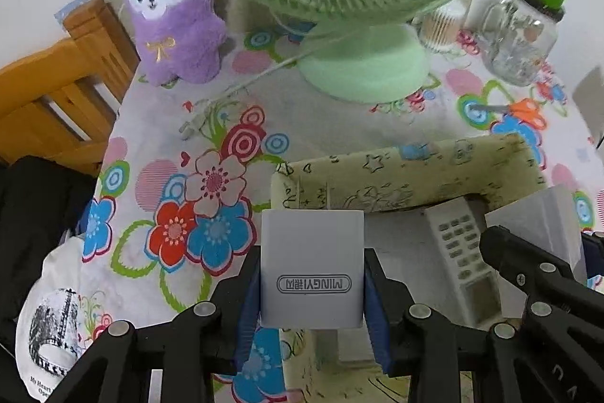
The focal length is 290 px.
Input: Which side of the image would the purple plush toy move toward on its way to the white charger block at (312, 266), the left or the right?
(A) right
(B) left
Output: A
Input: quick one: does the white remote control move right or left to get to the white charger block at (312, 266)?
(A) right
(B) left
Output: B
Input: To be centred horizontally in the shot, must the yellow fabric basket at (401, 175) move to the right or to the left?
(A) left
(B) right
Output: A
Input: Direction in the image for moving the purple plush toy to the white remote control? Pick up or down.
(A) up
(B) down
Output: B
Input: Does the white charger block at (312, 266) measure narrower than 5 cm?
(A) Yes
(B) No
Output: A
